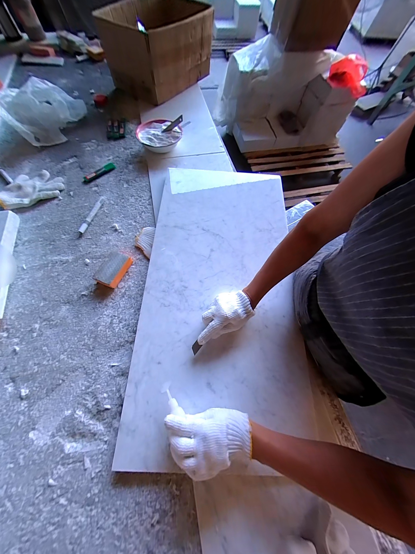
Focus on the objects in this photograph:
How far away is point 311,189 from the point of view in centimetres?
149.5

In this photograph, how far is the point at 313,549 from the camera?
29.7cm

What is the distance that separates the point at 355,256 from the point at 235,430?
32.6 cm

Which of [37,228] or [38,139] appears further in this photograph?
[38,139]

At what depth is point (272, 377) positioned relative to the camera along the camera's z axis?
405 millimetres

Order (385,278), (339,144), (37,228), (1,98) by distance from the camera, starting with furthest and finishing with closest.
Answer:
(339,144) → (1,98) → (37,228) → (385,278)

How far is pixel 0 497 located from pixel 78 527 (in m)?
0.154

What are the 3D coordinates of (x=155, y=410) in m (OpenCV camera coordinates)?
(-0.106, 0.272, 0.371)

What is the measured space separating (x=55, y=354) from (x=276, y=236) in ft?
2.124

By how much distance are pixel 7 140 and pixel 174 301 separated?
979 millimetres

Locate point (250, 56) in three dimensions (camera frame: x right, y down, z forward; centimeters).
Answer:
(28.6, -145.6, 120.1)

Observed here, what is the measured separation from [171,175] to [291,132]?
1.475 meters

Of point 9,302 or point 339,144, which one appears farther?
point 339,144

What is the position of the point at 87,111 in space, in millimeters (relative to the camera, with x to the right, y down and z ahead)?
(-522, -721, 792)

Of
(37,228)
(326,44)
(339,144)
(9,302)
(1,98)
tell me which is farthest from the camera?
(339,144)

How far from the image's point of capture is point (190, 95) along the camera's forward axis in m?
0.799

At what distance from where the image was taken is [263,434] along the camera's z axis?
0.304 metres

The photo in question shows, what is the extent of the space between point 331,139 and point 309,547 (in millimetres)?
2272

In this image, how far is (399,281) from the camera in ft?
0.540

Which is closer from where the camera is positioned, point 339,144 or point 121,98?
point 121,98

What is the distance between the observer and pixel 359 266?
198 millimetres

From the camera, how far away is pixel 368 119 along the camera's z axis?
72.18 inches

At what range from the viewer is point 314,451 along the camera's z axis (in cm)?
27.3
